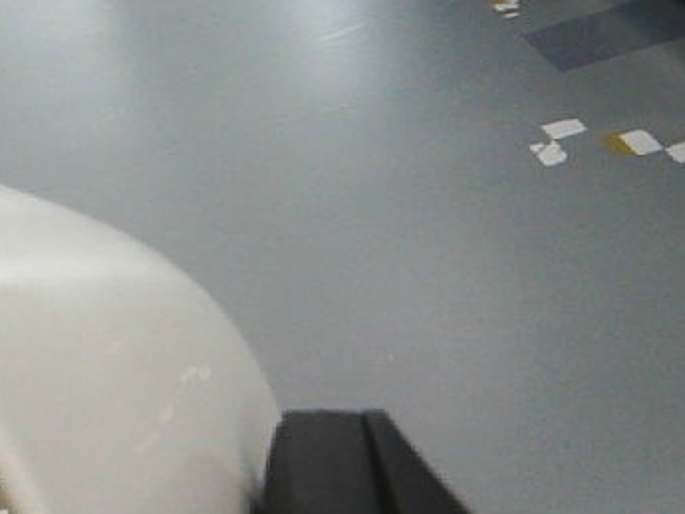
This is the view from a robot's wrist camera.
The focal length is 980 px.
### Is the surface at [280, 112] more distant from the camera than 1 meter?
Yes.

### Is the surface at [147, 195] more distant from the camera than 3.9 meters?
No.

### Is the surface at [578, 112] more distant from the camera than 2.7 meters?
No.

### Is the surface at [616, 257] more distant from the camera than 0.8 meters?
Yes.

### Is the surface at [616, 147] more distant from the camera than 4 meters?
No.

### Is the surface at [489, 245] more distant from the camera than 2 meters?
No.

